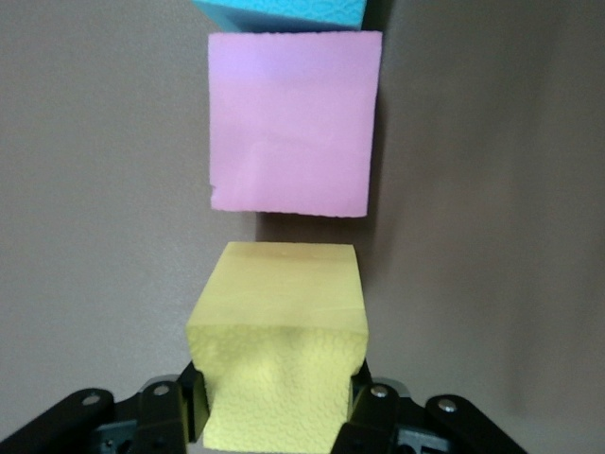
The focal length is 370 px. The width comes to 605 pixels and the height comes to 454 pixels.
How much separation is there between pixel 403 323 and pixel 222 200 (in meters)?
0.14

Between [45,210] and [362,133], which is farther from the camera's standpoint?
[45,210]

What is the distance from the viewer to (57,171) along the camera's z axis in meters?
0.19

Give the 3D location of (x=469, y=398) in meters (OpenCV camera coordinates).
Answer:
(0.107, 0.109, 0.237)

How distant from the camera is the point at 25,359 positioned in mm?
224

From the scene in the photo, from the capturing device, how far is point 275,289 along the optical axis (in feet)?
0.44

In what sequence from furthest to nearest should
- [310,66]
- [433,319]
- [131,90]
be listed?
[433,319] > [131,90] > [310,66]

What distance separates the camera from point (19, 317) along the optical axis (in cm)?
21.6

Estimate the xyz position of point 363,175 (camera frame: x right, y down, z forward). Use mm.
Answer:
(21, -20, 133)

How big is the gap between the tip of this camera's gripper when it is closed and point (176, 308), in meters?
0.09

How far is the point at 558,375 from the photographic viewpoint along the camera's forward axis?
0.23 meters

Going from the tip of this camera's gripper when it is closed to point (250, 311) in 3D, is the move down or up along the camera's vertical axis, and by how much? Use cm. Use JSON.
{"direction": "up", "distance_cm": 3.5}

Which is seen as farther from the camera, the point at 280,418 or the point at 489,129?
the point at 489,129

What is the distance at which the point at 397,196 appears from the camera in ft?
0.65

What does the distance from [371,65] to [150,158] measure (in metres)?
0.12

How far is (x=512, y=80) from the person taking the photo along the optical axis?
0.18 metres

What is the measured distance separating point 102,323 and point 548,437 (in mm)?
299

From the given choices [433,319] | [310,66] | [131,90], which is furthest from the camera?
[433,319]

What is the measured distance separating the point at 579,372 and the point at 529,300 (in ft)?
0.21

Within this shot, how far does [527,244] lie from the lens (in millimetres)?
207

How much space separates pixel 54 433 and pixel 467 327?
208 mm

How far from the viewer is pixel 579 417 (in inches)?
9.45

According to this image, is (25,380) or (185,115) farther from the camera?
(25,380)

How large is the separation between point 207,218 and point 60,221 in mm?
81

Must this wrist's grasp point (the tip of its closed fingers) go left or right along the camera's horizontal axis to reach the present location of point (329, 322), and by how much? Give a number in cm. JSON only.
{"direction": "right", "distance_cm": 1.8}

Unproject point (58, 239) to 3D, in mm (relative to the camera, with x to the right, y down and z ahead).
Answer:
(-138, 5, 202)

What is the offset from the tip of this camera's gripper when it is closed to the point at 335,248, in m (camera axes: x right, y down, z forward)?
(0.024, -0.054, 0.004)
